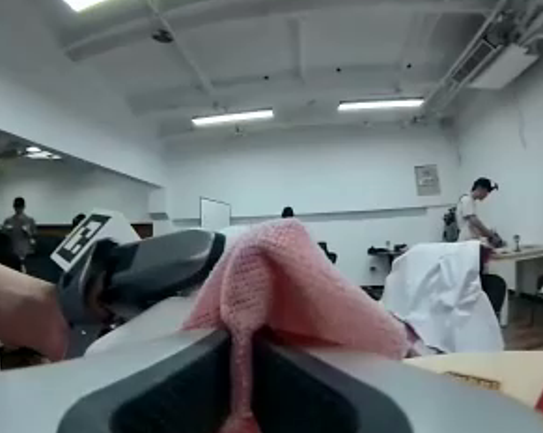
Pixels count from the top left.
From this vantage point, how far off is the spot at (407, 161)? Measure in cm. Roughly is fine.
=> 485 centimeters or so.
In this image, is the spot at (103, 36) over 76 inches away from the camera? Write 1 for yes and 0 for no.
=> 1
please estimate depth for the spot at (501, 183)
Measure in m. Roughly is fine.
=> 3.55 meters from the camera.
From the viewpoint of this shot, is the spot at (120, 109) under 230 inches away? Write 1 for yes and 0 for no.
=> 1
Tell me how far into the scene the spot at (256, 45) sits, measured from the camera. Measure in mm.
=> Its depth is about 3243 millimeters.
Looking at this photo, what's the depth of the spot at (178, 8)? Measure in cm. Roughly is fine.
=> Maybe 242 centimeters.
